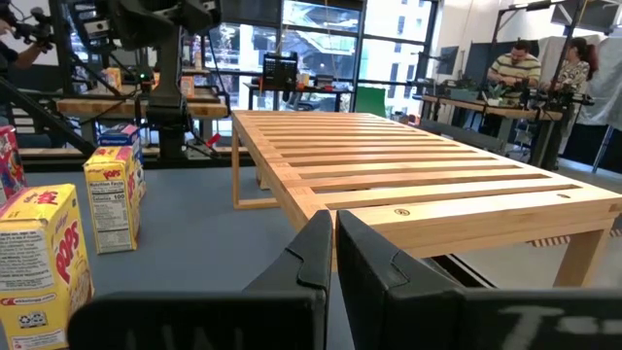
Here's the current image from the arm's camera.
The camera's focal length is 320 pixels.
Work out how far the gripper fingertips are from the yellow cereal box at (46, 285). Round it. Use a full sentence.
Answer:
The straight-line distance between the gripper tips and the yellow cereal box at (46, 285) is 8 in.
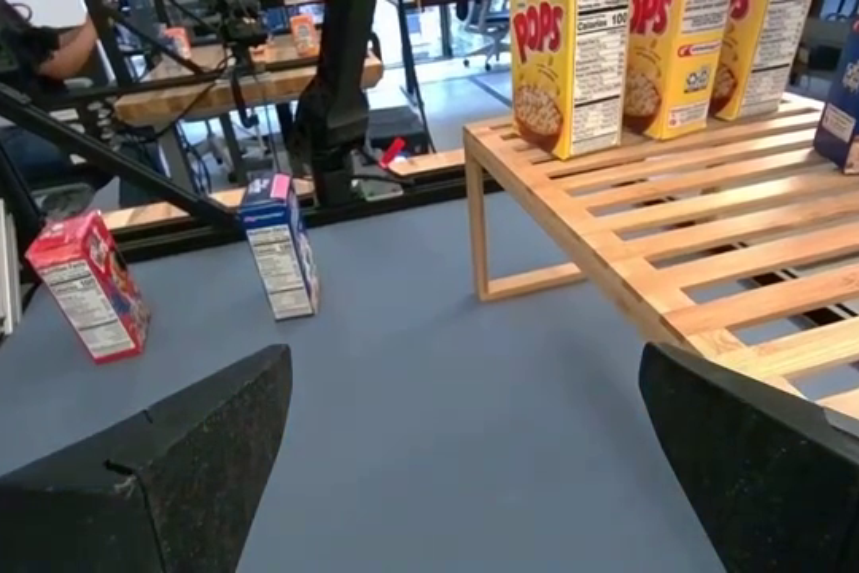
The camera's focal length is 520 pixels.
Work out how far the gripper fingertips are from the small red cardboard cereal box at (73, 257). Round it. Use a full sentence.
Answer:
The straight-line distance between the gripper tips and the small red cardboard cereal box at (73, 257) is 17 in.
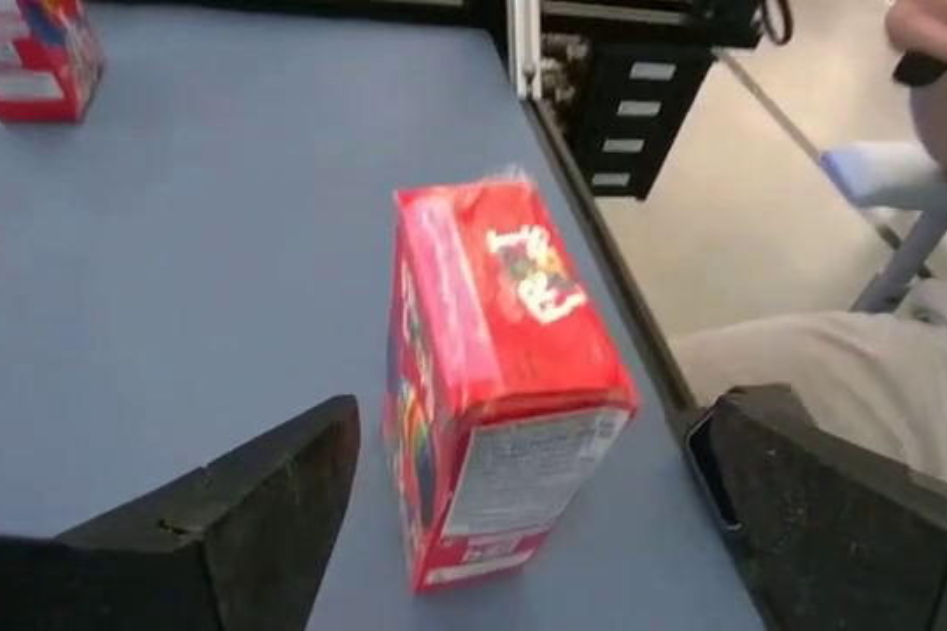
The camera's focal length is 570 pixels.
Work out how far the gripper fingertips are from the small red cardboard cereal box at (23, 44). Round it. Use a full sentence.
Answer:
The straight-line distance between the gripper tips and the small red cardboard cereal box at (23, 44) is 13 in.
